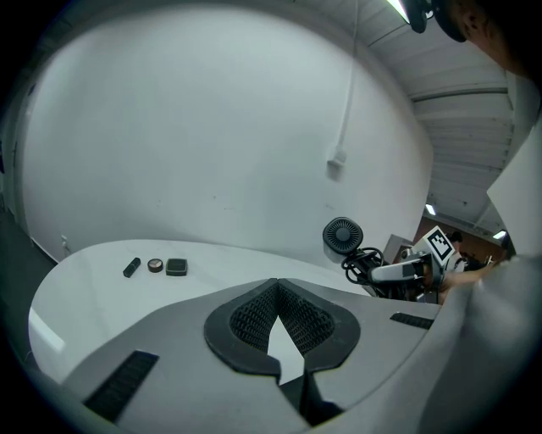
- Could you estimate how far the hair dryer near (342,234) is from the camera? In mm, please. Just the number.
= 210
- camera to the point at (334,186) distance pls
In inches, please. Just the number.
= 26.3
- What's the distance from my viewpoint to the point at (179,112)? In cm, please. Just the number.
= 37.8
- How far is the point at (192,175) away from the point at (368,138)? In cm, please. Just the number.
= 104.1
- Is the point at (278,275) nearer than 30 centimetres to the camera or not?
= nope
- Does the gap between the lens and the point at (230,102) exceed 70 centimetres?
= nope
